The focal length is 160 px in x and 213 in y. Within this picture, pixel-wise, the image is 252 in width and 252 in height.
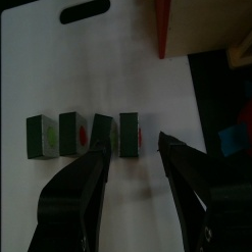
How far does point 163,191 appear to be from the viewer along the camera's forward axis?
19.4 cm

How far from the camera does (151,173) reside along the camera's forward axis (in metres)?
0.198

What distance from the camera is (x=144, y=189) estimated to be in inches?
7.74

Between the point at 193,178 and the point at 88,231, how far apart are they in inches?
2.65

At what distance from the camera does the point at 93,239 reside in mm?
99

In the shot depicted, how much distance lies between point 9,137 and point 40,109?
0.168 ft

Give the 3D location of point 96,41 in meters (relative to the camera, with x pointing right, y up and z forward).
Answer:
(-0.043, 0.092, 0.231)

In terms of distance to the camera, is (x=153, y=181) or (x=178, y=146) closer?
(x=178, y=146)

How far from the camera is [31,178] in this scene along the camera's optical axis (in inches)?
8.37

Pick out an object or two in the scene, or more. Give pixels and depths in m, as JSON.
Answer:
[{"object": "white board", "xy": [37, 55], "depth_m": 0.240}]

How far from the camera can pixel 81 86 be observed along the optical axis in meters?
0.223

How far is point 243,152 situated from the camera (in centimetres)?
18.6

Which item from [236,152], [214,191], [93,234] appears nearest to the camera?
[214,191]

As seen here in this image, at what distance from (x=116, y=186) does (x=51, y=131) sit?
0.316 feet

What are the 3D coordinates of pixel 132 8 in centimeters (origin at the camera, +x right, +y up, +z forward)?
(0.9, 12.9, 23.1)

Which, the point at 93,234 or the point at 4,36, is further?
the point at 4,36

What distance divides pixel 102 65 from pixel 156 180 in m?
0.137

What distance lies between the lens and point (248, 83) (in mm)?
195
